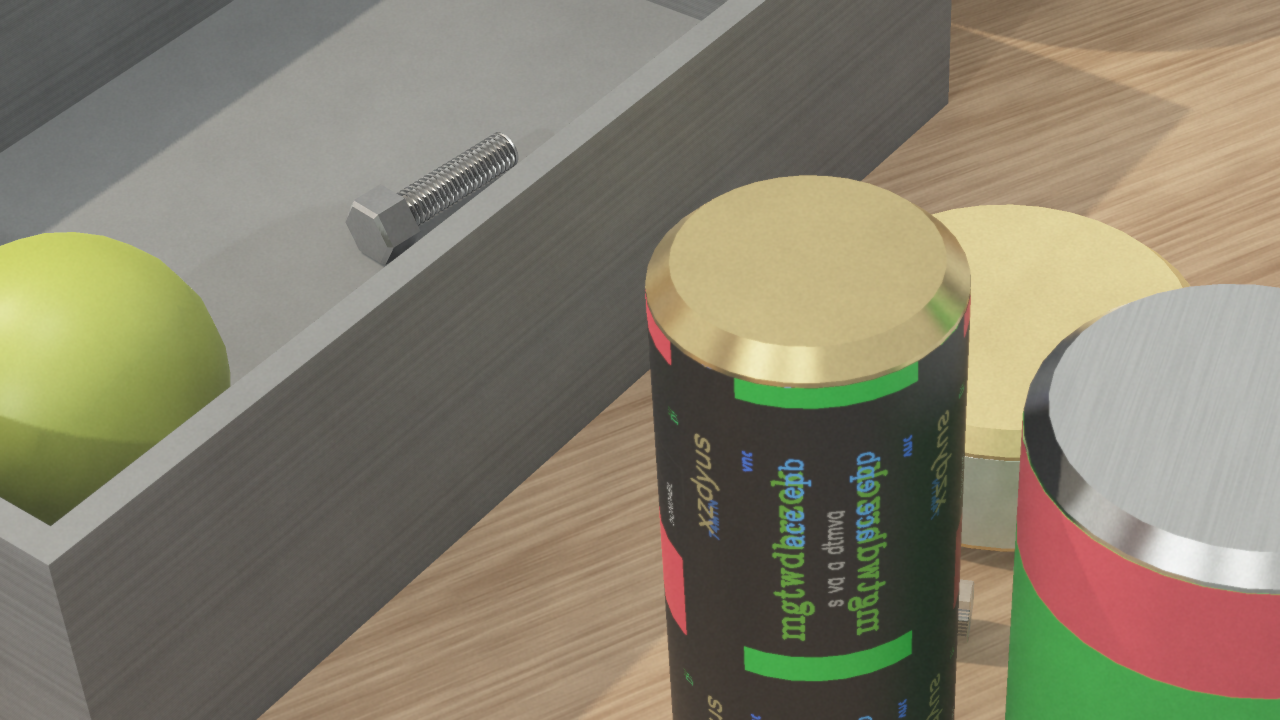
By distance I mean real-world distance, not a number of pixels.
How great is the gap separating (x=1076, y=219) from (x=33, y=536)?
0.248 metres

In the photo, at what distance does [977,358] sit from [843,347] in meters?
0.153

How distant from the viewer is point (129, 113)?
697 mm

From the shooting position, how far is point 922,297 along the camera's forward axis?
0.413m

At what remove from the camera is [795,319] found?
1.348 ft

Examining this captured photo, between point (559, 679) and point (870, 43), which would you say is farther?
point (870, 43)

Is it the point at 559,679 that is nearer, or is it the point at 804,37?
the point at 559,679

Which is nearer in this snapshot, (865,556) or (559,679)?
(865,556)

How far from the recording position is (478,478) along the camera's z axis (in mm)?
567

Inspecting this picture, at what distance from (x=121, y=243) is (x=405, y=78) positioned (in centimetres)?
16.6

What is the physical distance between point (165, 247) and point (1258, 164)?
0.276m

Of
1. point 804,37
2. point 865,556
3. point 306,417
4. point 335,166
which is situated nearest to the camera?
point 865,556

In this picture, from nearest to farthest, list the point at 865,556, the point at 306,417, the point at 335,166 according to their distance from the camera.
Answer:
the point at 865,556
the point at 306,417
the point at 335,166

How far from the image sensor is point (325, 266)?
64.1 centimetres

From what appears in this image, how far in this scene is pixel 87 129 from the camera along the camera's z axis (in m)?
0.692

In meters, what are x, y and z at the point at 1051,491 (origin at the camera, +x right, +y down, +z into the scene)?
(0.066, 0.021, 0.418)

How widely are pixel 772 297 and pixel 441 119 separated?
0.287 metres

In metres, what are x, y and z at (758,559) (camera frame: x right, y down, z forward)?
(0.020, 0.033, 0.432)

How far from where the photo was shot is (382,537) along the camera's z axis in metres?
0.545

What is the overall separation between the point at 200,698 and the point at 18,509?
0.062 meters

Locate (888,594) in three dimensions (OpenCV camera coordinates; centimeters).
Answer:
(4.2, 4.0, 43.9)

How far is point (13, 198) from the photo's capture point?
0.670m

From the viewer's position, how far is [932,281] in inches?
16.39
